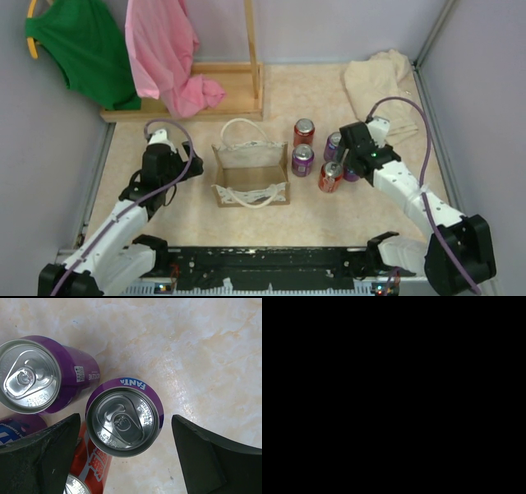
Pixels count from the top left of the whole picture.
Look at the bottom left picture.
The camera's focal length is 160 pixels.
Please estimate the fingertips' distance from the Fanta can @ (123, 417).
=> roughly 3.2 centimeters
